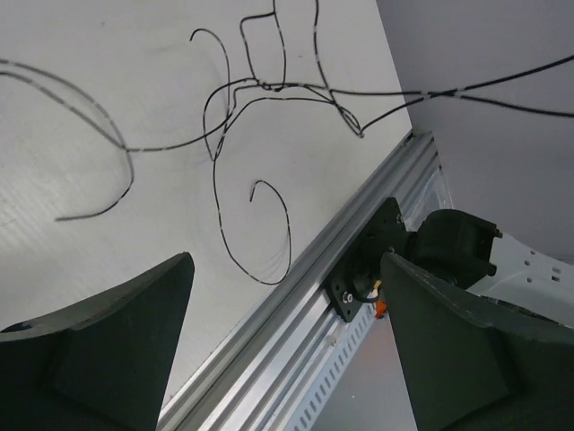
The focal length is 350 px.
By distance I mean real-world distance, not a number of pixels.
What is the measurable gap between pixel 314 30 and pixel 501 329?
422mm

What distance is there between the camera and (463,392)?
80mm

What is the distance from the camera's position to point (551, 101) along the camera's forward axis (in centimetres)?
52.6

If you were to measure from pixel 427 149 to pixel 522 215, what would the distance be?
8.58 inches

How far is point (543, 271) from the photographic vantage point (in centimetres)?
36.2

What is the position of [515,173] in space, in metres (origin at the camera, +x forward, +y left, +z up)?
(0.618, -0.401, 0.084)

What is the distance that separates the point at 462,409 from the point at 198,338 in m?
0.25

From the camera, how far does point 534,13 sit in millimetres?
482

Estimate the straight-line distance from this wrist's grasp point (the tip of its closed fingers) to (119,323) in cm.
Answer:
7.5

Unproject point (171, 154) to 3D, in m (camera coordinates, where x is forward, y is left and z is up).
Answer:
(0.277, 0.093, 0.052)

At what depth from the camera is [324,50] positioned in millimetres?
425

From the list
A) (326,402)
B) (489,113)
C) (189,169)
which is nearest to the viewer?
(189,169)

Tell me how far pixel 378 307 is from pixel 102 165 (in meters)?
0.41

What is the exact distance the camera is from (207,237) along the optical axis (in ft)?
0.98

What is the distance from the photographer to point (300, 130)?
38.9cm

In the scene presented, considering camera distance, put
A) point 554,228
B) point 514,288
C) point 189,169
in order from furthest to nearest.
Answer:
point 554,228
point 514,288
point 189,169

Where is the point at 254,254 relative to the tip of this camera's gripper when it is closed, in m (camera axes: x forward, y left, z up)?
(0.188, 0.032, -0.015)

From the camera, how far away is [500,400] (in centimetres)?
6.6

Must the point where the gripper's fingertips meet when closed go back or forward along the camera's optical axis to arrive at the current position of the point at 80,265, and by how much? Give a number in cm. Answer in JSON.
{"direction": "forward", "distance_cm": 7.9}

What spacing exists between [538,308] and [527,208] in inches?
14.06

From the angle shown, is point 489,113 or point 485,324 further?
point 489,113

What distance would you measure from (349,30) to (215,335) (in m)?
0.41

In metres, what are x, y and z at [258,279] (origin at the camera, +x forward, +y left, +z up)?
(0.341, 0.030, -0.056)

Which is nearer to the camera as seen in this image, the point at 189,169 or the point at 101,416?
the point at 101,416

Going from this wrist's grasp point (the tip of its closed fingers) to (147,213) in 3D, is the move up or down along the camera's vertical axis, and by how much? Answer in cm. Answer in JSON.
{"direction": "up", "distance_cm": 2.3}

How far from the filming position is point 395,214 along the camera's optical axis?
53.1 cm

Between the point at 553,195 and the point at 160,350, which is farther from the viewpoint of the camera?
the point at 553,195
